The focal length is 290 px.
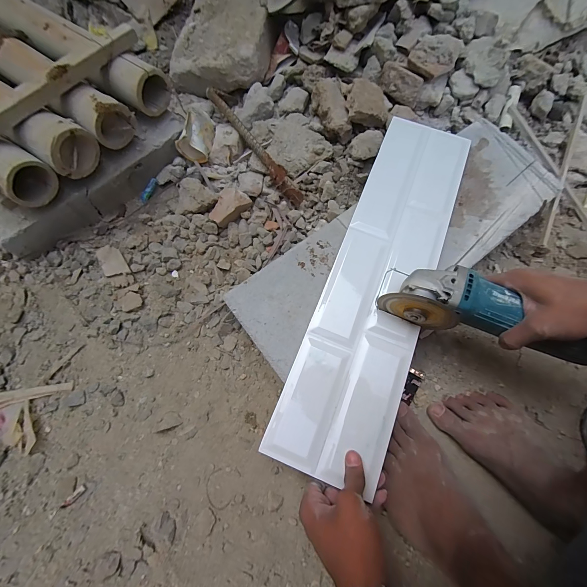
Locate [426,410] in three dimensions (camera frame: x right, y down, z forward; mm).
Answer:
(212, 186, 457)

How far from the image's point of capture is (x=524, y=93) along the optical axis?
0.58 metres

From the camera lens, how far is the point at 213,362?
467mm

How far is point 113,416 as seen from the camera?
42.3 cm

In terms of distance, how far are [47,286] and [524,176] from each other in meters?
0.87

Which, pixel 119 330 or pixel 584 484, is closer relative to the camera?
pixel 584 484

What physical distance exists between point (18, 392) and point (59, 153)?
0.37 meters

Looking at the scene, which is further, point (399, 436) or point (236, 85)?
point (236, 85)

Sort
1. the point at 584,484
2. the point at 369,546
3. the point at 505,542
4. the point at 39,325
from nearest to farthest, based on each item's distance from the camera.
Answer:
the point at 369,546, the point at 584,484, the point at 505,542, the point at 39,325

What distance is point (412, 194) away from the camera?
486 mm

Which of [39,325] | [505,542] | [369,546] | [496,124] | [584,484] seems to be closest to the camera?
[369,546]

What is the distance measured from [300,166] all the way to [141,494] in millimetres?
584

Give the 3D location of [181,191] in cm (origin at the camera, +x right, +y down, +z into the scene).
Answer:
(-21.8, -19.9, 55.8)

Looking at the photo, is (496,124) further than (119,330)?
Yes

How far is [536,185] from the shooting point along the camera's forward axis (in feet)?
1.69

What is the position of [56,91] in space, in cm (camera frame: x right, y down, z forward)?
(-35.7, -30.4, 43.1)

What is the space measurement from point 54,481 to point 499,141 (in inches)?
35.86

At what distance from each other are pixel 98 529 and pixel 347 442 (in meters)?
0.33

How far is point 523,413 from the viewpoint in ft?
1.51

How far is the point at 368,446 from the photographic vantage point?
0.36 metres

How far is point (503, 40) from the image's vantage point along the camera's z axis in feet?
1.81

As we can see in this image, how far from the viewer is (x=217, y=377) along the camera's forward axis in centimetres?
45.6

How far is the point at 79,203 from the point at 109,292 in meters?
0.17
